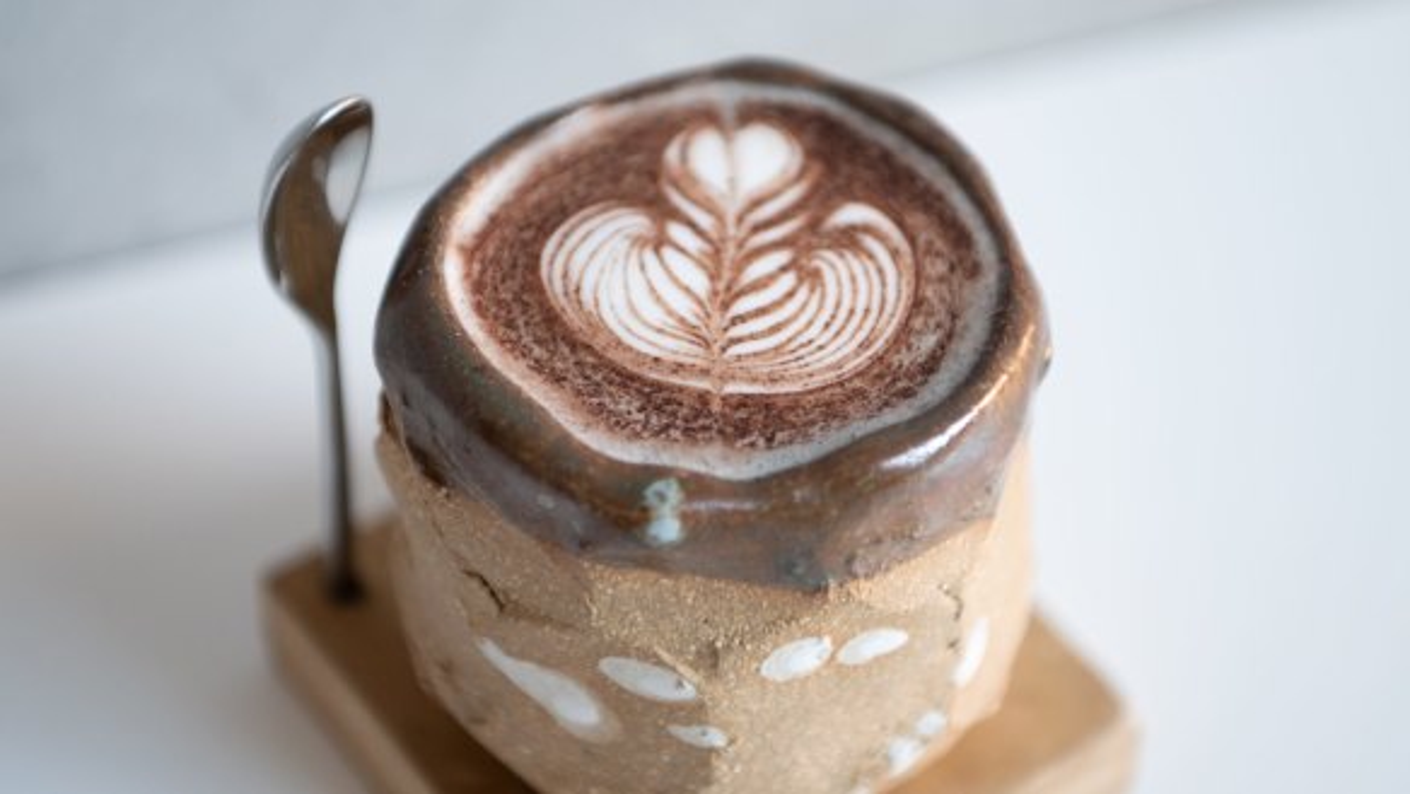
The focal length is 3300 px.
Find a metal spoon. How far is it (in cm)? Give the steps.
Location: (315, 271)
Edge pixels: (310, 117), (339, 599)
Apparent size = √((339 - 310)² + (599 - 117)²) = 483 px
Real size ≈ 7.1 cm
Depth = focal length × real size / apparent size = 3300 × 7.1 / 483 = 48.5 cm
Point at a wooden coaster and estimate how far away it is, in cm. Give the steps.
Location: (445, 759)
Edge pixels: (278, 664), (1133, 744)
Apparent size = √((1133 - 278)² + (744 - 664)²) = 859 px
Real size ≈ 13.7 cm
Depth = focal length × real size / apparent size = 3300 × 13.7 / 859 = 52.6 cm
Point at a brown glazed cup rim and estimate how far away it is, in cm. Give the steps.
Location: (711, 510)
Edge pixels: (387, 394), (1024, 418)
Apparent size = √((1024 - 387)² + (418 - 394)²) = 637 px
Real size ≈ 8.7 cm
Depth = focal length × real size / apparent size = 3300 × 8.7 / 637 = 45.1 cm
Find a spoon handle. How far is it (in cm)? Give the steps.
Location: (339, 481)
Edge pixels: (331, 329), (344, 602)
Apparent size = √((344 - 331)² + (602 - 329)²) = 273 px
Real size ≈ 4.4 cm
Depth = focal length × real size / apparent size = 3300 × 4.4 / 273 = 53.2 cm
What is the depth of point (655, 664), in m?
0.46
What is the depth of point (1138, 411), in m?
0.60
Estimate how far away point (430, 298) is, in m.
0.46
